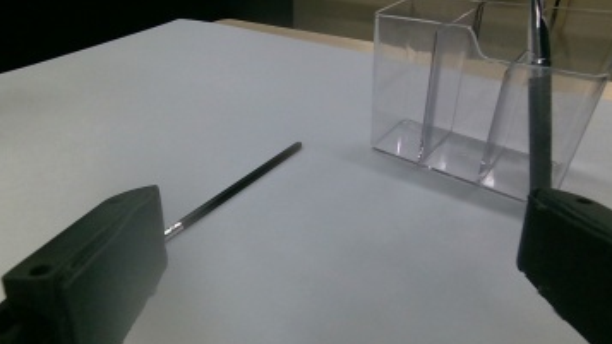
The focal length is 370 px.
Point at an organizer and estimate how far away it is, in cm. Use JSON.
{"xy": [453, 67], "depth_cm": 21.5}
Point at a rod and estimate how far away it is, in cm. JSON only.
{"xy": [196, 214], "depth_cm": 23.8}
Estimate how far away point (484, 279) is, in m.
0.187
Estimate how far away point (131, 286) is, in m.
0.070
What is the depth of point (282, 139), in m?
0.310
